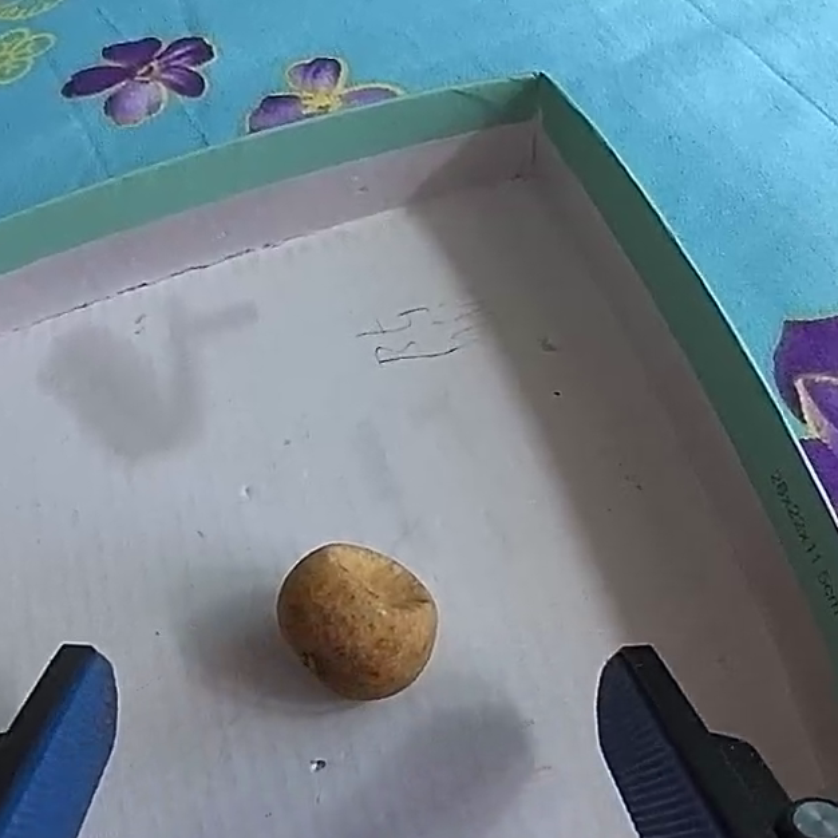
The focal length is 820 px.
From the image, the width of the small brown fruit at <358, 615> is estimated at 26 mm.
